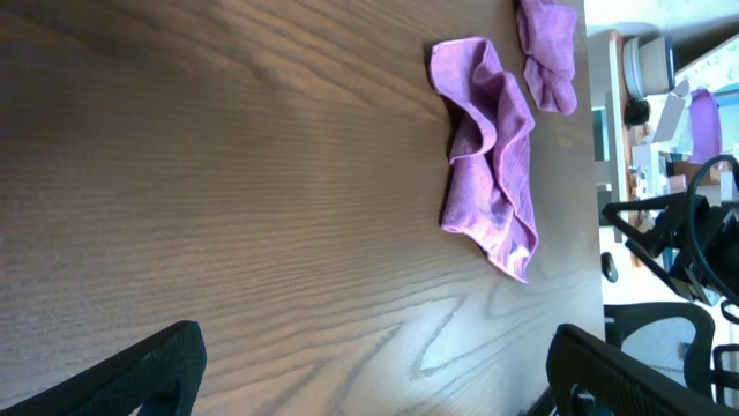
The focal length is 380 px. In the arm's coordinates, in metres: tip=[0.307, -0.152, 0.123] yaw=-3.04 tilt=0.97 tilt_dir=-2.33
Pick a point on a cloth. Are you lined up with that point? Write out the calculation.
Cloth: at (489, 209)
Spot straight below the gripper: (168, 294)
Offset right in the image ≈ 0.313 m
Offset up in the image ≈ 0.069 m
Image right, in the arm's axes = (cos(yaw), sin(yaw)) = (cos(-3.04), sin(-3.04)) = (-0.995, -0.101)
Image up, in the arm's axes = (-sin(yaw), cos(yaw)) = (0.101, -0.995)
Move = offset right × image right + offset up × image up = 0.313 × (-0.995, -0.101) + 0.069 × (0.101, -0.995) = (-0.304, -0.100) m
Target = tip + move = (0.307, -0.152) + (-0.304, -0.100) = (0.003, -0.252) m
Distance to move = √((-0.304)² + (-0.100)²) = 0.320 m
Lined up (within 0.02 m)? 0.320 ≥ 0.02, so no
